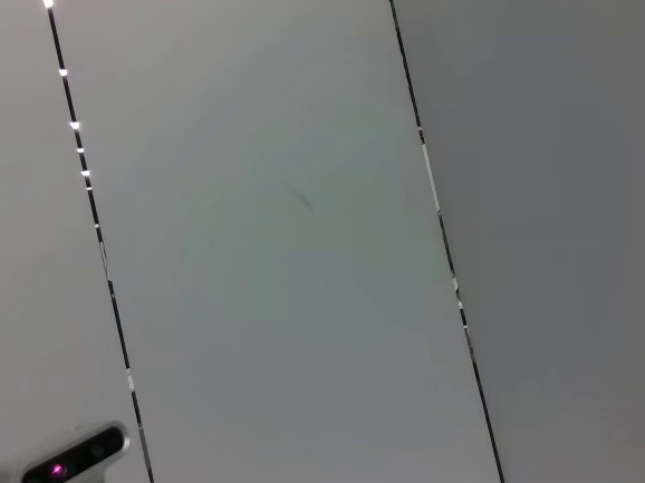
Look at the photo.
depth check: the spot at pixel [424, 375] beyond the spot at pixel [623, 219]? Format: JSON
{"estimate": true}
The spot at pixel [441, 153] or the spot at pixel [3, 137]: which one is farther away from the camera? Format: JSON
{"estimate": "spot at pixel [441, 153]"}
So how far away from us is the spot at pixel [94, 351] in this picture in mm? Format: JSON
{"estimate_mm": 755}
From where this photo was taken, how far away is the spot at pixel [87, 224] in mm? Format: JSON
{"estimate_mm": 759}
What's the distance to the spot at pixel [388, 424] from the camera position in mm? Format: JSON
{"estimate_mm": 846}
